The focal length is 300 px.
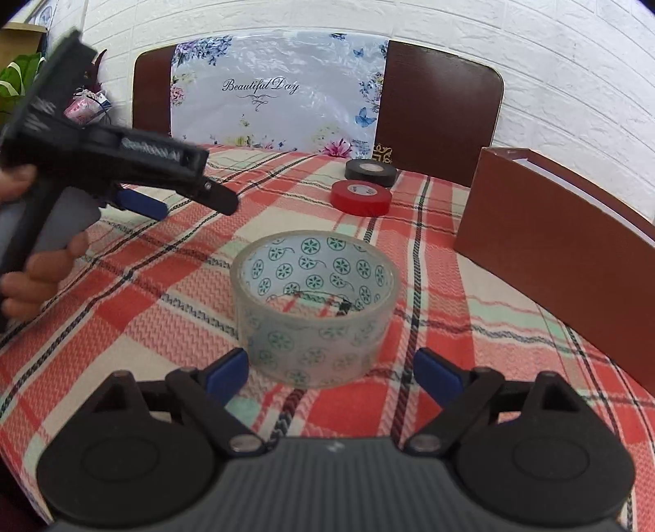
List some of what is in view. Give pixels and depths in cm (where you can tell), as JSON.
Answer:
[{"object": "clear tape roll", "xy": [314, 323]}, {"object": "black tape roll", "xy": [370, 171], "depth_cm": 41.1}, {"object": "bench", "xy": [123, 327], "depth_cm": 15.0}, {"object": "brown box", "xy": [552, 262], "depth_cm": 20.7}, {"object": "red tape roll", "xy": [361, 197], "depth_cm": 32.9}]

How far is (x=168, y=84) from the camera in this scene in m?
0.518

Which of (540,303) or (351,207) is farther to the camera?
(351,207)

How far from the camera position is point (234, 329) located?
0.551ft

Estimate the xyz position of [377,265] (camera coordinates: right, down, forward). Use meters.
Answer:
(0.021, -0.009, 0.157)

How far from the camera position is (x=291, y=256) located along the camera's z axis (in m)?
0.172

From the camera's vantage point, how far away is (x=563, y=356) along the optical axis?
17.6 centimetres

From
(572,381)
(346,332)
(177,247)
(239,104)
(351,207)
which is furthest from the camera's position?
(239,104)

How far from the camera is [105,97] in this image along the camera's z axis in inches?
21.22

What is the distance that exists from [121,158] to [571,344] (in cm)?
32.2

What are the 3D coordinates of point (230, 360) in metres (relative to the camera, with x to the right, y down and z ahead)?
(-0.040, 0.030, 0.109)

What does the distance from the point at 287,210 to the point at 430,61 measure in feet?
1.246

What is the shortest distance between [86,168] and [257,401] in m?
0.158

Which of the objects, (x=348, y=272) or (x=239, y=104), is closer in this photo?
(x=348, y=272)

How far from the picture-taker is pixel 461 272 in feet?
0.837

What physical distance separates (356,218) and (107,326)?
254mm

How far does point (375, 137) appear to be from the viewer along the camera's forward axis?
502mm

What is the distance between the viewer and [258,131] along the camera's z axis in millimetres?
546
